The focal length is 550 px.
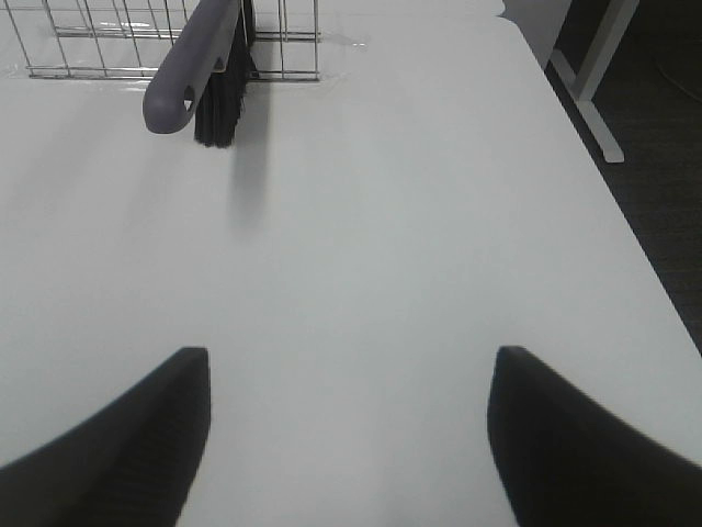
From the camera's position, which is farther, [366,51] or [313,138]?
[366,51]

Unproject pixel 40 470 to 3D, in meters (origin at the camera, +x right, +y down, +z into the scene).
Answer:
(-0.040, 0.029, 0.071)

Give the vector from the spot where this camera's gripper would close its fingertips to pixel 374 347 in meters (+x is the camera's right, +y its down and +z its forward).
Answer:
(0.017, 0.042, 0.273)

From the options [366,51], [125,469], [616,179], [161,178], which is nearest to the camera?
[125,469]

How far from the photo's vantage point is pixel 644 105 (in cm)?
164.5

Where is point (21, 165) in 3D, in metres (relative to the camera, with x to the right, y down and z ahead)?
(-0.288, -0.069, 0.484)

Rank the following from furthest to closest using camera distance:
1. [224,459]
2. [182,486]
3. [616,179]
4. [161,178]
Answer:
[616,179]
[161,178]
[224,459]
[182,486]

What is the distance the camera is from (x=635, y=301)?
1.421 ft

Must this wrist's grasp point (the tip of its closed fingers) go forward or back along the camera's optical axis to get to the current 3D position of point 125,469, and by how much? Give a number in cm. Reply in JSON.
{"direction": "back", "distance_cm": 4.4}

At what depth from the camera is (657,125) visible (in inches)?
62.50

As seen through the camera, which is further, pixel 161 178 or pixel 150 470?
pixel 161 178

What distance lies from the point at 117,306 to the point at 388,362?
200 millimetres

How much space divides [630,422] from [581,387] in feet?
0.116

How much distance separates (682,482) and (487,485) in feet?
0.976

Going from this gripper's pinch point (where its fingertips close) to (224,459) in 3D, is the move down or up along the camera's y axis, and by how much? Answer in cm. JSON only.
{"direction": "down", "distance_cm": 10.1}

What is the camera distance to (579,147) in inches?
21.63

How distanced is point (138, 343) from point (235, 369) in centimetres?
7.1

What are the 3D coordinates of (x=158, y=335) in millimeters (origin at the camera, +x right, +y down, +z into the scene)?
(-136, 64, 389)

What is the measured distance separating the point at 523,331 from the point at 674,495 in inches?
14.00

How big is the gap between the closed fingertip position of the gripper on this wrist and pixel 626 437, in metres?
0.056

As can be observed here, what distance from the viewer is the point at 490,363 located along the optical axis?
391 mm

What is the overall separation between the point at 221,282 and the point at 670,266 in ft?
3.864

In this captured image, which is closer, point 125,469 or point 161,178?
point 125,469

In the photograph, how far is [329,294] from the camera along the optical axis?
1.375 feet

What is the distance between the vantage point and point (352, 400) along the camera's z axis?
0.368 meters

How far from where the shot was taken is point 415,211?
479 millimetres

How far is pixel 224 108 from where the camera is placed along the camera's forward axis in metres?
0.508
